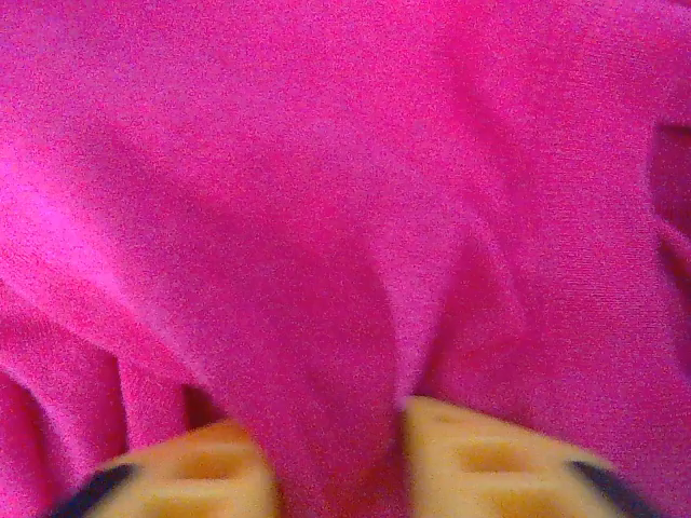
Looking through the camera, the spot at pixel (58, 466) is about 9.0 cm away.
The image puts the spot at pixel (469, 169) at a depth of 9.0 cm.
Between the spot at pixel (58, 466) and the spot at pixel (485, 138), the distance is 11.5 cm.
